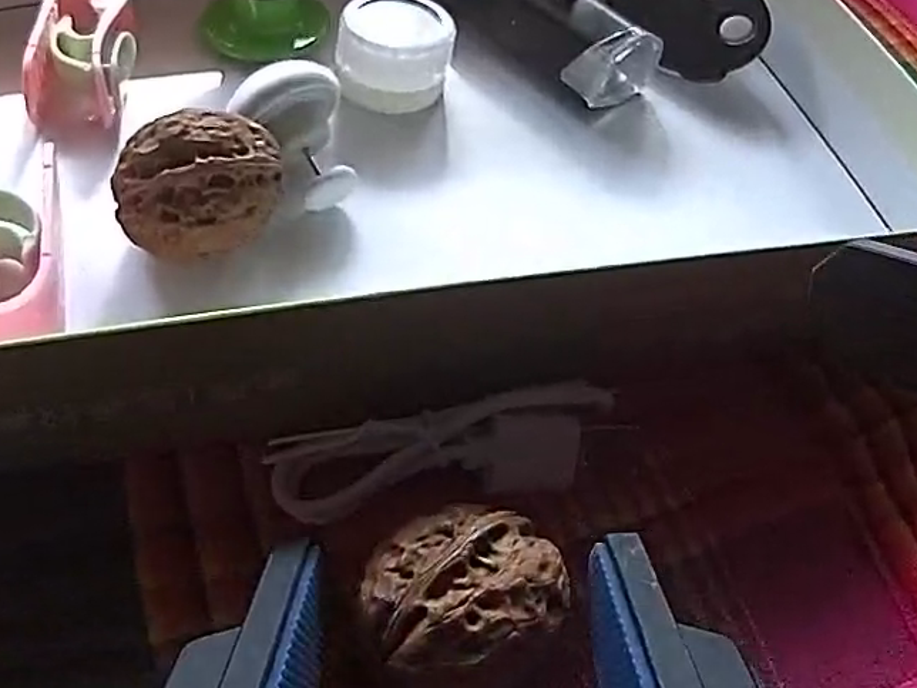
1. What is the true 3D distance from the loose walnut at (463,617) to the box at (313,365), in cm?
4.4
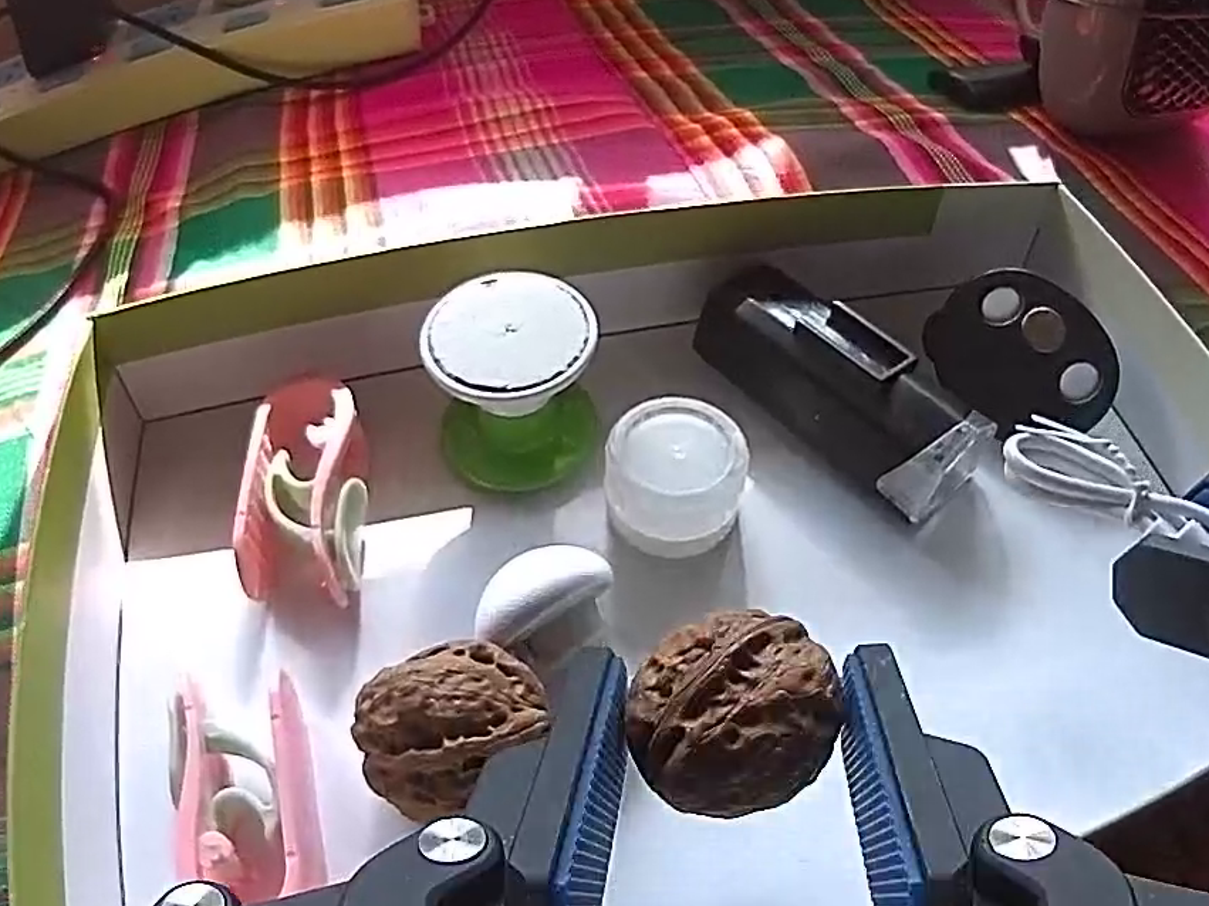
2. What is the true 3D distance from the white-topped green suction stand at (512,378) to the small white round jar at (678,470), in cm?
3.5
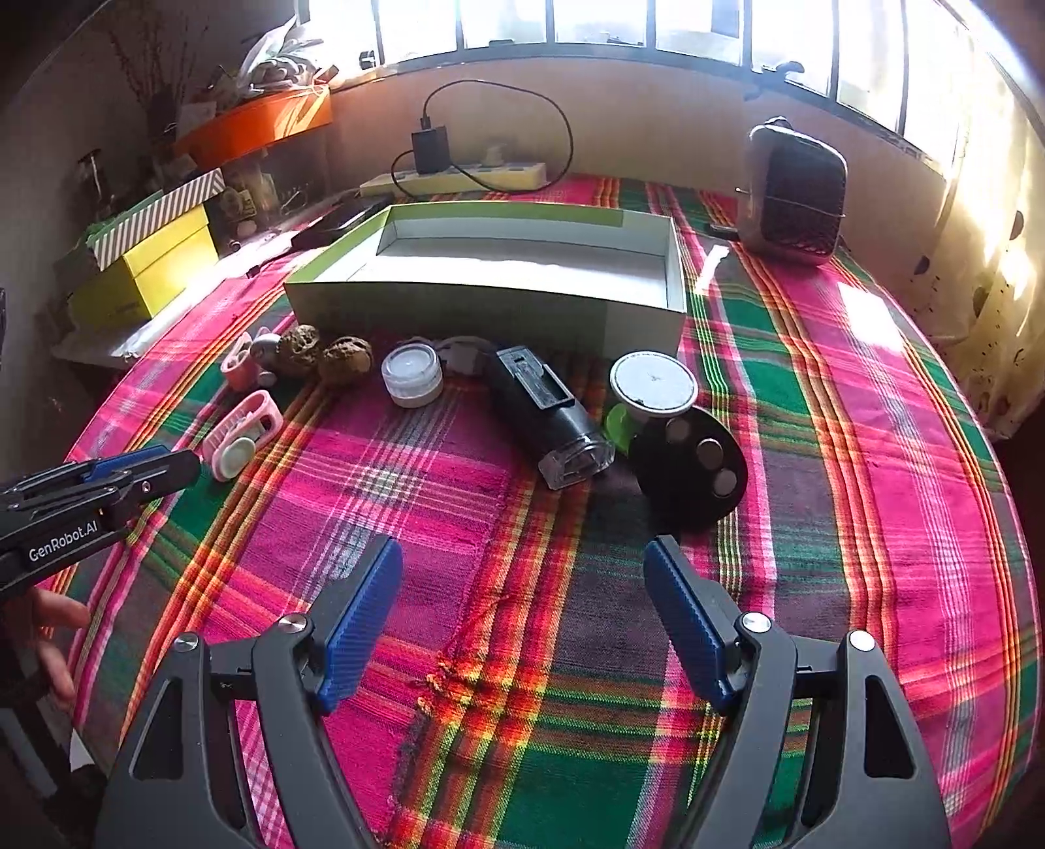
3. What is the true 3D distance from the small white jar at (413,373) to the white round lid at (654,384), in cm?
10.3
